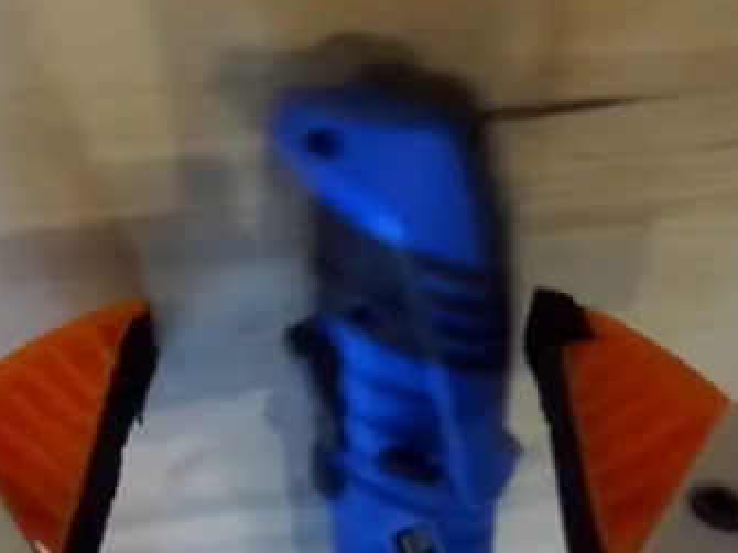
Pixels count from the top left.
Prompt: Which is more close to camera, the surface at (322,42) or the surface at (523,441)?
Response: surface at (322,42)

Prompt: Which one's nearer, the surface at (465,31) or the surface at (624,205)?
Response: surface at (465,31)

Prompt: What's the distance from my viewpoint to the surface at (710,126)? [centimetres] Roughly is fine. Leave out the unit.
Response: 23

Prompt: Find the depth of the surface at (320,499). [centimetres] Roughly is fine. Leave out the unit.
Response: 26

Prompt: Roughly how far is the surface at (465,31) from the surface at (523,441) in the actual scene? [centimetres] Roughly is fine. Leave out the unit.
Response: 14

